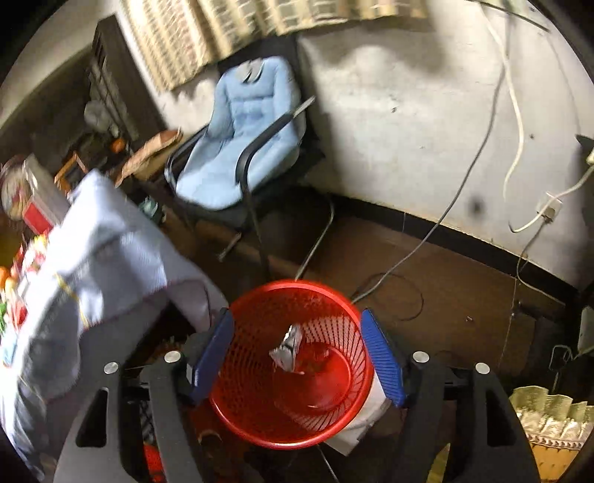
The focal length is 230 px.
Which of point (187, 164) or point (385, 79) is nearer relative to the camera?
point (385, 79)

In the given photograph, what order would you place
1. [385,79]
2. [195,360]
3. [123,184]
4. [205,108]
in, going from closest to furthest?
1. [195,360]
2. [385,79]
3. [205,108]
4. [123,184]

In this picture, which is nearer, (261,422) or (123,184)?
(261,422)

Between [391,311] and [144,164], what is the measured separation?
65.94 inches

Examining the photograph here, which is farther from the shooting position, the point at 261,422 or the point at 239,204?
the point at 239,204

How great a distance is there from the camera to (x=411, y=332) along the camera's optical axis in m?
0.71

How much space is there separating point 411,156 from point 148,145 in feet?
5.19

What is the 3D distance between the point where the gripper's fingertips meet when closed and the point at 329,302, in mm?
159

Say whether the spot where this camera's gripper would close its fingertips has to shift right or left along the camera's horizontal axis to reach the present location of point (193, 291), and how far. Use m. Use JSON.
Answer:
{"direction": "left", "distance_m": 0.108}

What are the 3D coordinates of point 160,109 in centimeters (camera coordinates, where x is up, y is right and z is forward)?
(116.6, -112.3, 133.8)

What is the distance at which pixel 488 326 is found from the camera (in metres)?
0.60

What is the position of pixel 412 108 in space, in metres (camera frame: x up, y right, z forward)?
(0.441, 0.349, 0.533)

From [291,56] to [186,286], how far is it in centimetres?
76.5

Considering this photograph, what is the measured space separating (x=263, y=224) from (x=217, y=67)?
0.85 metres

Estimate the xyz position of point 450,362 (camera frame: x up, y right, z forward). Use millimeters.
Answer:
(-376, 521, 593)

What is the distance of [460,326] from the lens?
653 mm

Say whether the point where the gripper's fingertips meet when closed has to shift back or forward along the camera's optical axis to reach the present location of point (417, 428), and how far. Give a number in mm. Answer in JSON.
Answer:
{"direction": "back", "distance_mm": 88}

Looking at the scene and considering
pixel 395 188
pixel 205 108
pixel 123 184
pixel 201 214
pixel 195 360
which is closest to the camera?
pixel 195 360

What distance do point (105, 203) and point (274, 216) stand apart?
1089mm

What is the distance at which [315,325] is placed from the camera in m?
0.34

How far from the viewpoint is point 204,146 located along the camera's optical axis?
0.88m

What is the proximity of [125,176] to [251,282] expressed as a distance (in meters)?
1.22

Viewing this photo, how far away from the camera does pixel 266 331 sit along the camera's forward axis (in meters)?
0.34

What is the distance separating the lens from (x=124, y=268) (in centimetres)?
16.3

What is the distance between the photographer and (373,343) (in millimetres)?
93

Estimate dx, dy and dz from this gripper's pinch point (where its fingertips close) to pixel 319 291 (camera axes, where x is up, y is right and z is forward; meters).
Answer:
(-0.011, 0.025, 0.150)

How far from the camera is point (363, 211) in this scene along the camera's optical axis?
103.2 centimetres
